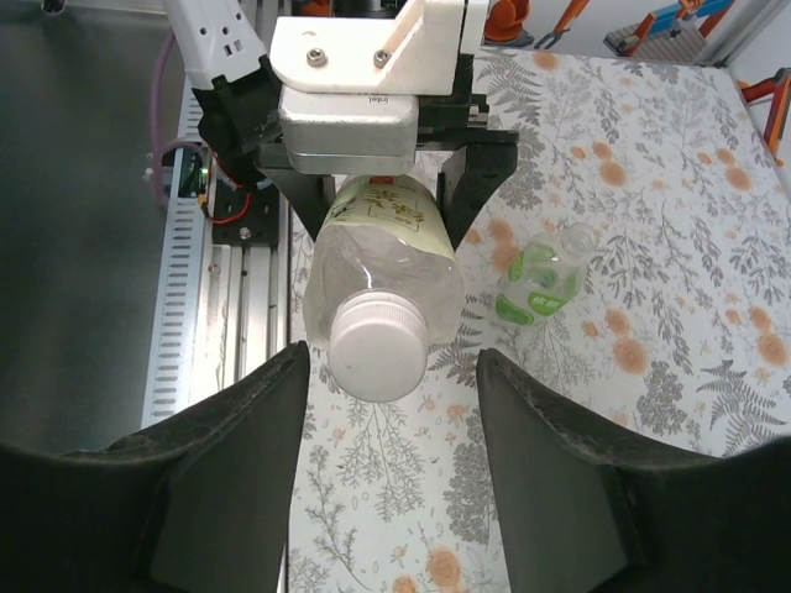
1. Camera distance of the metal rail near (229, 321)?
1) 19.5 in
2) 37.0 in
1)
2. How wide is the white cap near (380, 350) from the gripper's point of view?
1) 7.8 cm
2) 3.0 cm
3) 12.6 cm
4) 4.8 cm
2)
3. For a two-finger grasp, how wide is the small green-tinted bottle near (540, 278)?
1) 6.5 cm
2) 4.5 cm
1)
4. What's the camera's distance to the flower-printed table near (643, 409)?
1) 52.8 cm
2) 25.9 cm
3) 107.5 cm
1)
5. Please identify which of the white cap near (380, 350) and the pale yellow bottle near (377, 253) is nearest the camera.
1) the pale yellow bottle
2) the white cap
2)
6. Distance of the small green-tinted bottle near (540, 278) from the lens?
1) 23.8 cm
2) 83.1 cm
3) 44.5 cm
3)
